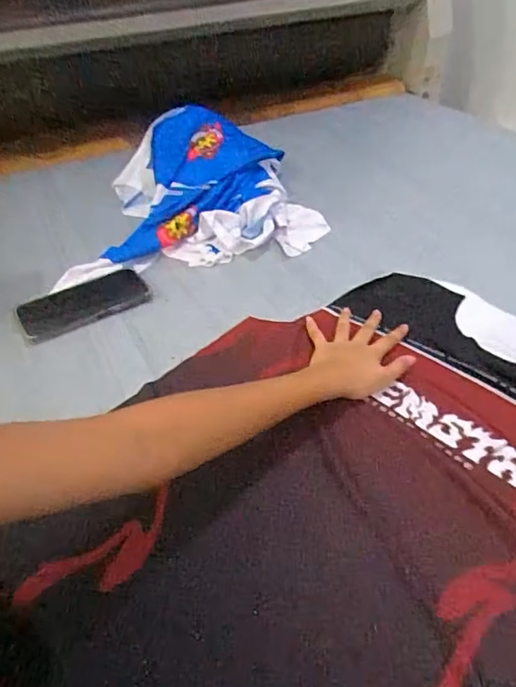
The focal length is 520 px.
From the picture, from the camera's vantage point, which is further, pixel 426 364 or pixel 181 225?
pixel 181 225

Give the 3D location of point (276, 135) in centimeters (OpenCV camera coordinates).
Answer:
(4.7, -53.1, 131.5)

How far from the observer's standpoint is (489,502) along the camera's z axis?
478 millimetres

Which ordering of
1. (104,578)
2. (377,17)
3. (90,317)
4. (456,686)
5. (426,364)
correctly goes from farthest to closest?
1. (377,17)
2. (90,317)
3. (426,364)
4. (104,578)
5. (456,686)

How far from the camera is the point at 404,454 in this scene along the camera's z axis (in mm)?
520

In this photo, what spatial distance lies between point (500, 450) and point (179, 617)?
341 millimetres

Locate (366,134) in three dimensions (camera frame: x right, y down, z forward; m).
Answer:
(0.277, -0.537, 1.332)

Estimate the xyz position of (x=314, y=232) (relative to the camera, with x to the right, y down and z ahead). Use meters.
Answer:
(0.092, -0.183, 0.854)

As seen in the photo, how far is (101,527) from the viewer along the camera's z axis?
17.79 inches

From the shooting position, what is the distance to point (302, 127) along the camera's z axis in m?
1.32

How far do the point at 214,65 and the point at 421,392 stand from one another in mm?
1134

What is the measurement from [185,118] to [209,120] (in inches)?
2.13

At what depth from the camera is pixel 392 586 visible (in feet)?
1.41

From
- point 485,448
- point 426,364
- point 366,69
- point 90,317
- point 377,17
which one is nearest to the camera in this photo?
point 485,448

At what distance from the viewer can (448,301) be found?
26.96 inches

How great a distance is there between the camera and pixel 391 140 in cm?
134.5

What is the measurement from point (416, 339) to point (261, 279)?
0.781 ft

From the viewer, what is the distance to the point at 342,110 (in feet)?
4.32

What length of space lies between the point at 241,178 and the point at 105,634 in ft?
2.26

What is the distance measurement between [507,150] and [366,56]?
1.668 ft

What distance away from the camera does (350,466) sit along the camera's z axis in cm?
50.9

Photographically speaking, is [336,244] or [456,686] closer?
[456,686]

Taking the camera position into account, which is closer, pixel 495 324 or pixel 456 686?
pixel 456 686
